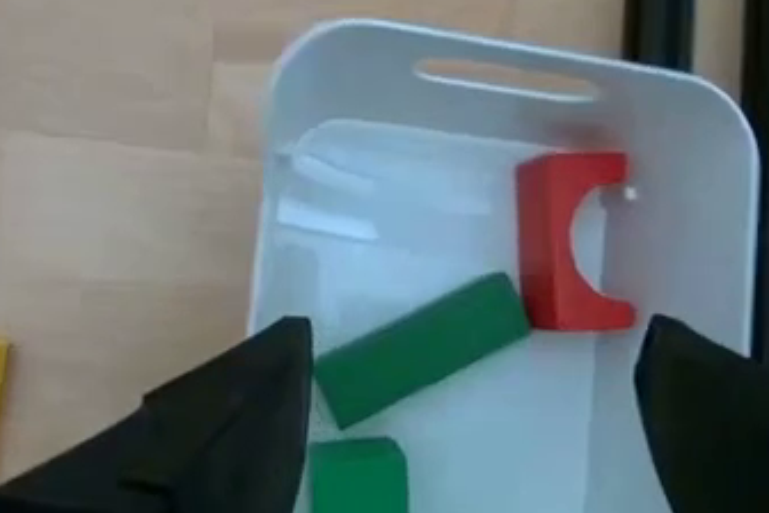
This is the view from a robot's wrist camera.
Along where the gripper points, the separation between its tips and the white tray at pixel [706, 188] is 5 in.
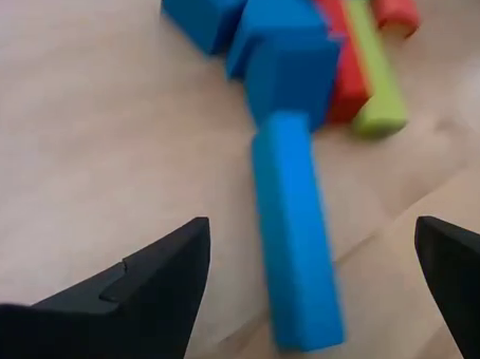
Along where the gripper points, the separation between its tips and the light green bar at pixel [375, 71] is 3 in.
